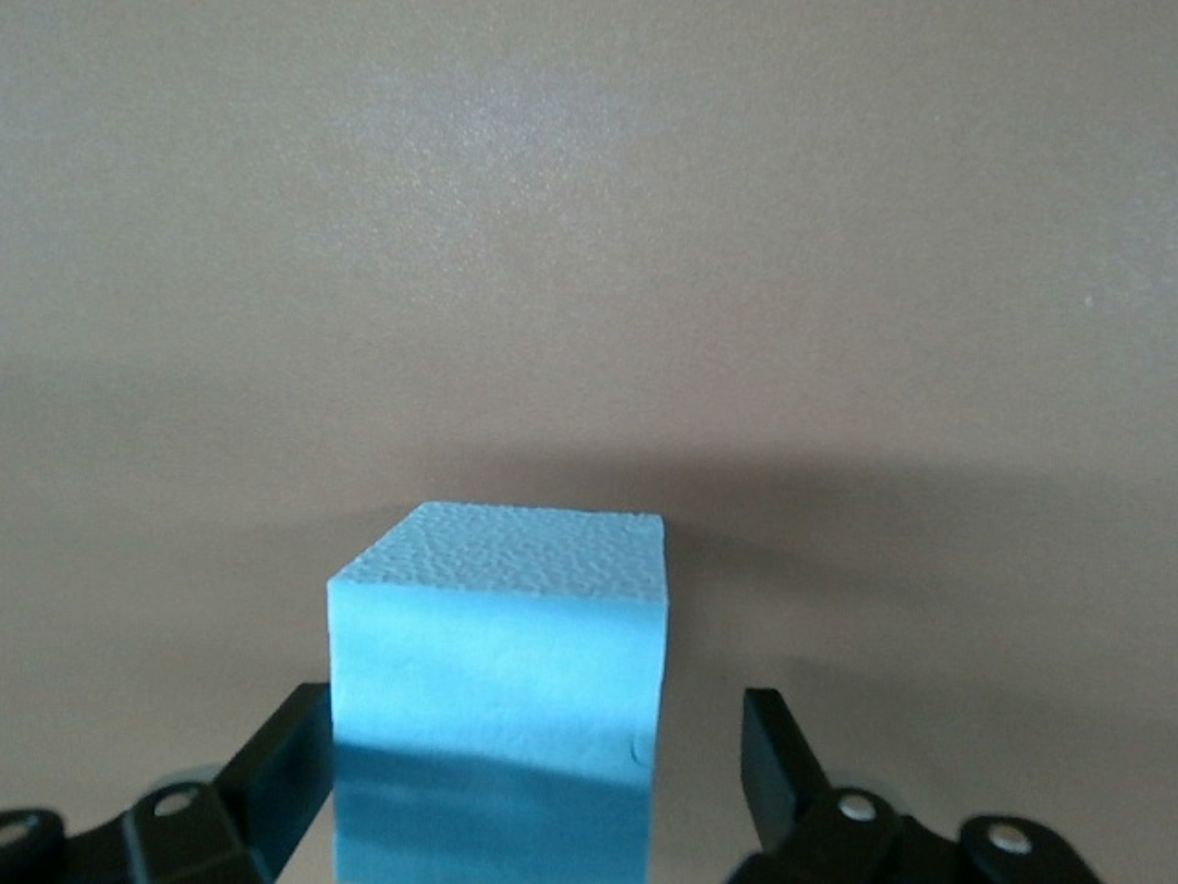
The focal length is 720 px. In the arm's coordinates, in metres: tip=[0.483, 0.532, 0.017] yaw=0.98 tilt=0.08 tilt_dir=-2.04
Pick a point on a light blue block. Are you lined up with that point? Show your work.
Light blue block: pixel (499, 682)
Going straight down, the gripper lands at: (546, 704)
Gap right in the image: about -0.003 m
Gap up in the image: about 0.024 m
Image right, in the arm's axes = (cos(yaw), sin(yaw)) = (cos(0.98), sin(0.98)) = (0.557, 0.830)
Image up, in the arm's axes = (-sin(yaw), cos(yaw)) = (-0.830, 0.557)
Move = gap right * image right + gap up * image up = -0.003 * (0.557, 0.830) + 0.024 * (-0.830, 0.557) = (-0.022, 0.011) m
Goal = tip + move = (0.483, 0.532) + (-0.022, 0.011) = (0.461, 0.543) m
Length of the move = sqrt((-0.022)^2 + 0.011^2) = 0.025 m
Lined up (within 0.02 m)? 0.025 >= 0.02, so no
